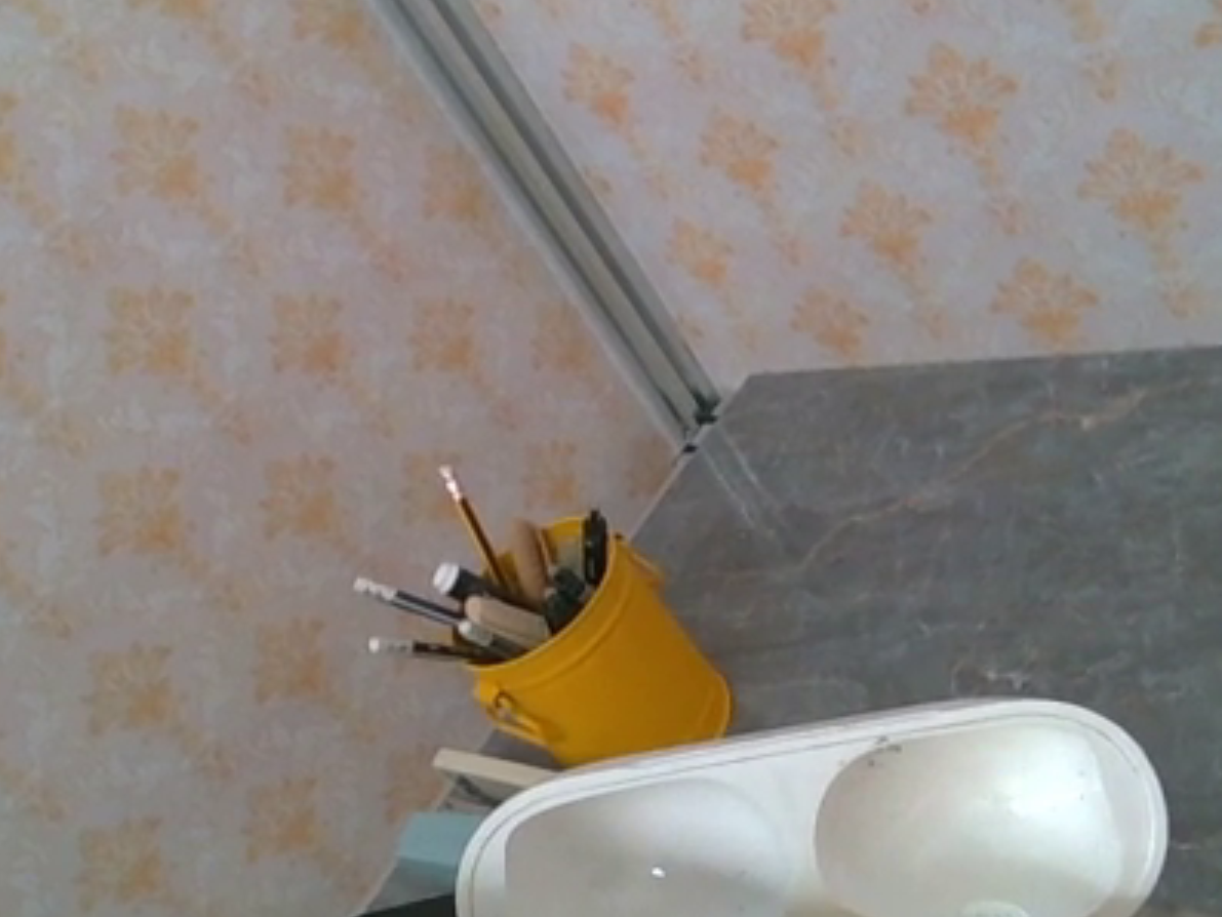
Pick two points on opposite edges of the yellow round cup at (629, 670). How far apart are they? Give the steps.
Actual size: about 8.5 cm
Opposite edges: (546, 747), (678, 627)
Size in pixels = sqrt((678 - 546)^2 + (747 - 627)^2) = 178 px
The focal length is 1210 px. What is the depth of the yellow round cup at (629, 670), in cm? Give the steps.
Depth = focal length * actual size / size in pixels = 1210 * 8.5 / 178 = 57.8 cm
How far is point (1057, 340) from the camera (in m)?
0.66
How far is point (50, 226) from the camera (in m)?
0.60
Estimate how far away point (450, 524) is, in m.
0.77
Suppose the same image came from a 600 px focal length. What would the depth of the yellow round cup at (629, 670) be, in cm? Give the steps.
Depth = focal length * actual size / size in pixels = 600 * 8.5 / 178 = 28.7 cm
